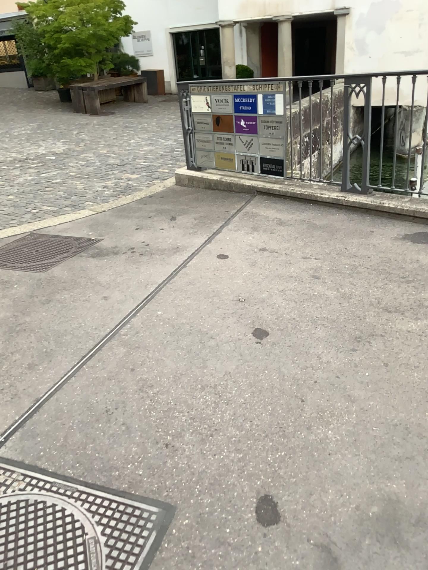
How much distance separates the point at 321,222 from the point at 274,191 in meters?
1.03

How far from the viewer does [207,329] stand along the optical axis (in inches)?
104

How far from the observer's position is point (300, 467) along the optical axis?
1712 mm

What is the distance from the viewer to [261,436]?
6.12 feet

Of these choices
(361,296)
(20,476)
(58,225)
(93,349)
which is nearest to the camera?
(20,476)

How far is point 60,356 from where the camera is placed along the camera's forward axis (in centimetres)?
247

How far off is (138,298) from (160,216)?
5.88 ft

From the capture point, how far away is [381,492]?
1589mm

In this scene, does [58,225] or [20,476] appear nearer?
[20,476]

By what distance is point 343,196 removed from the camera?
14.4ft

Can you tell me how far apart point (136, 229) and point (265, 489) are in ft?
10.2

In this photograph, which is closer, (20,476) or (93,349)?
(20,476)

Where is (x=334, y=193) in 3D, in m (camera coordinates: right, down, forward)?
(1.13, -0.85, 4.47)

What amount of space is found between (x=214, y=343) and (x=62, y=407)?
0.82m

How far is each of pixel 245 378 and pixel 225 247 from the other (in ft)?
5.50

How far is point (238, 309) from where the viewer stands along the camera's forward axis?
2803 mm

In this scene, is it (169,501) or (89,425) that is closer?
(169,501)

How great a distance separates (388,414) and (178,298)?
148cm

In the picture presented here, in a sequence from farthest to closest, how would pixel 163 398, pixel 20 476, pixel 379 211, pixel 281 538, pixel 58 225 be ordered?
pixel 58 225 > pixel 379 211 > pixel 163 398 > pixel 20 476 > pixel 281 538

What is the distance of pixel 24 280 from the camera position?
3.46 m

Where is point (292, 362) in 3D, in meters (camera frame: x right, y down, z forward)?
(0.37, 0.38, 2.29)

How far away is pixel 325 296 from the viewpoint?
112 inches

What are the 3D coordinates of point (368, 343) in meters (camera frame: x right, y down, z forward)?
(0.77, 0.30, 2.38)
